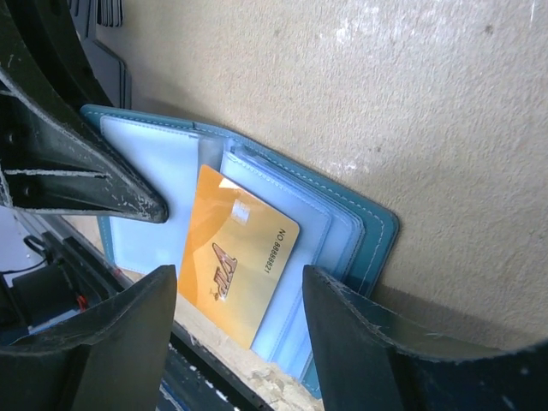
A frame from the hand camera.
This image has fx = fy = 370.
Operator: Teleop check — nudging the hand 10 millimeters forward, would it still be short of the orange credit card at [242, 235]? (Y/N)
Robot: Y
